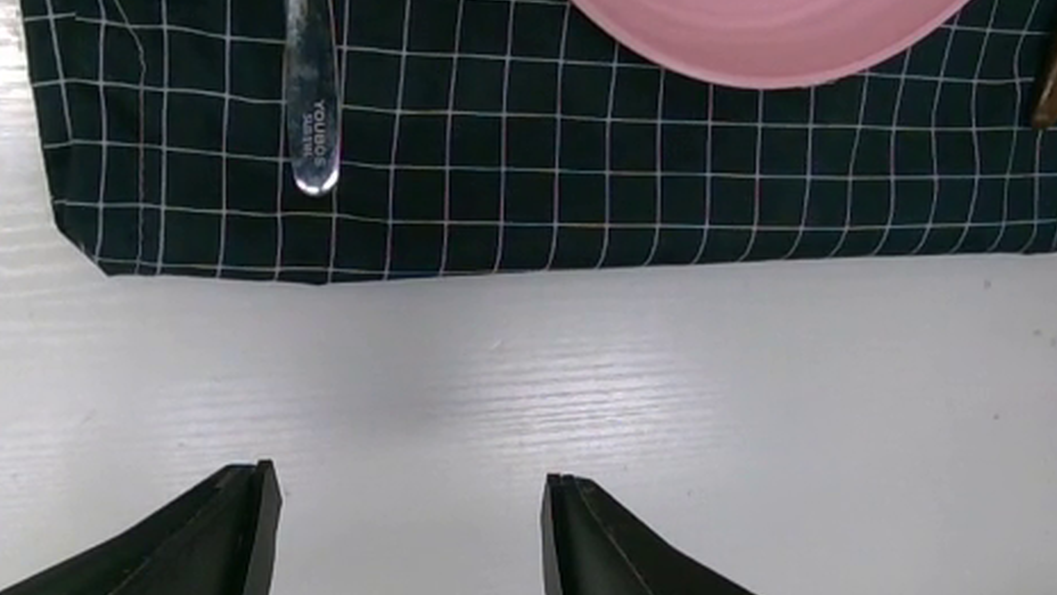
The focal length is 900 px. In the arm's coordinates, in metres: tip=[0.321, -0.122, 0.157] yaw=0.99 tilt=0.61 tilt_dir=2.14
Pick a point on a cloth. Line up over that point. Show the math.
Cloth: pixel (513, 142)
Spot straight below the gripper: (298, 296)
Offset right in the picture ≈ 0.065 m
Offset up in the picture ≈ 0.047 m
Picture right, in the arm's axes = (cos(yaw), sin(yaw)) = (cos(0.99), sin(0.99)) = (0.549, 0.836)
Picture up, in the arm's axes = (-sin(yaw), cos(yaw)) = (-0.836, 0.549)
Move = offset right × picture right + offset up × picture up = 0.065 × (0.549, 0.836) + 0.047 × (-0.836, 0.549) = (-0.004, 0.080) m
New position = tip + move = (0.321, -0.122) + (-0.004, 0.080) = (0.317, -0.042) m
Distance to move = √((-0.004)² + 0.080²) = 0.080 m
Lined up before the move (within 0.02 m)? 0.080 ≥ 0.02, so no
